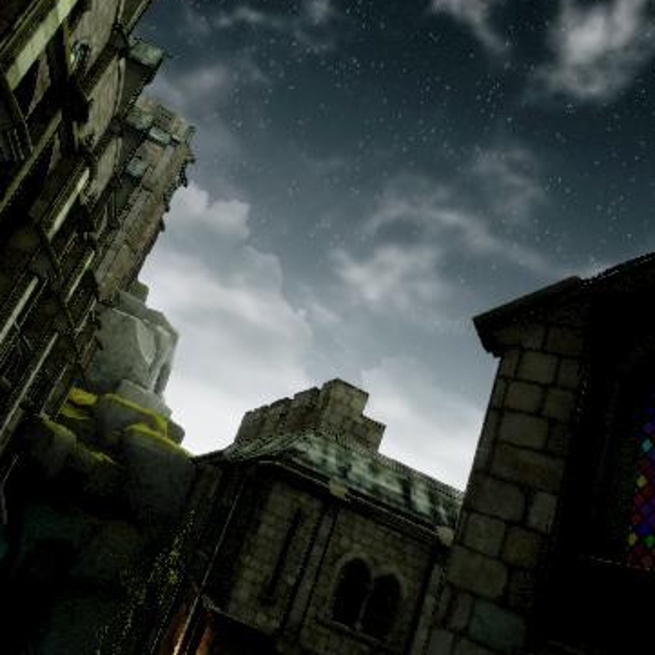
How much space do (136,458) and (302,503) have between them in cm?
1438

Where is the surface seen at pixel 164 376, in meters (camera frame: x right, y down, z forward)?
(-13.20, 3.89, 45.51)

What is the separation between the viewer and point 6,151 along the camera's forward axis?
294 inches

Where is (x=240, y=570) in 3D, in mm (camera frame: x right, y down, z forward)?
(-2558, 6873, 16754)

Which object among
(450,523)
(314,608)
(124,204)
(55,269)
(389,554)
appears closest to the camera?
(55,269)

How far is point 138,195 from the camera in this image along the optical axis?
4105cm

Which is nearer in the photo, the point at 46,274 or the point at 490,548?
the point at 490,548

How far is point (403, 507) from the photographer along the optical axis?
19.1 metres

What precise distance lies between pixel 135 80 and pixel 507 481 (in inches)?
1076

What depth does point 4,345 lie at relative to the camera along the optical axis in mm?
14455

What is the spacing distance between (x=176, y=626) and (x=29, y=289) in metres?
13.9

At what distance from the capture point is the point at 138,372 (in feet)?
123

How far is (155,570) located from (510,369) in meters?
23.0

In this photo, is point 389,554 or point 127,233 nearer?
point 389,554

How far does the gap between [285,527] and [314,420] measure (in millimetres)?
4291

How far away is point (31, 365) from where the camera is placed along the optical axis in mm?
17382

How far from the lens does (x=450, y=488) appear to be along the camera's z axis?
21.0 metres

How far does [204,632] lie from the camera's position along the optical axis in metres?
17.5

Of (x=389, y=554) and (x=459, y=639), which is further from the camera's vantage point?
(x=389, y=554)

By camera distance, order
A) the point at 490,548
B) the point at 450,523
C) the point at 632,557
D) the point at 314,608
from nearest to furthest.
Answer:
the point at 632,557 < the point at 490,548 < the point at 314,608 < the point at 450,523

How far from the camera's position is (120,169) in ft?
104

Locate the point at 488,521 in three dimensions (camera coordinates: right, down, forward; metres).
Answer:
(1.46, 1.79, 5.77)

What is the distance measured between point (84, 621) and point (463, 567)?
24527 millimetres
